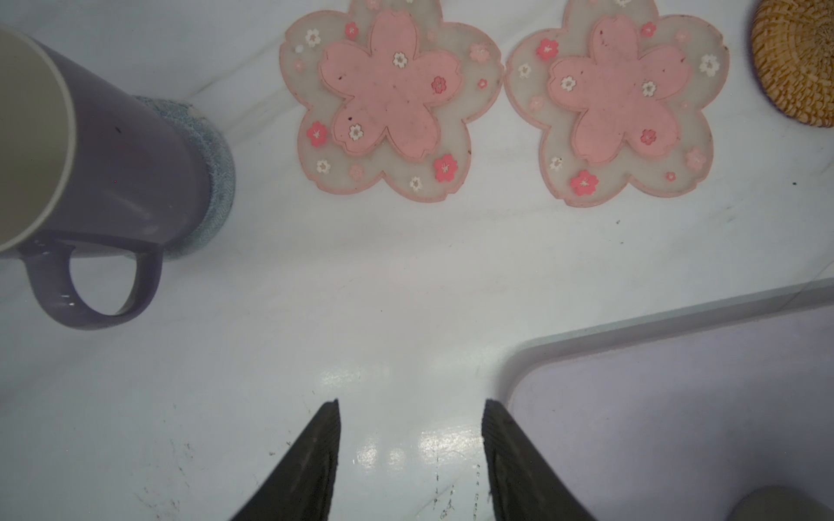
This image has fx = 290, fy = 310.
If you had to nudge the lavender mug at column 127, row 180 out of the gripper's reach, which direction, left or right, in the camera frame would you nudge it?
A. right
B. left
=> B
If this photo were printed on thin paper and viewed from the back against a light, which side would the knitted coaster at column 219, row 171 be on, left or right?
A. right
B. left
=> A
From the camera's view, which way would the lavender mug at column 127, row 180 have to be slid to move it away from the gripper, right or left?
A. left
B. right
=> A
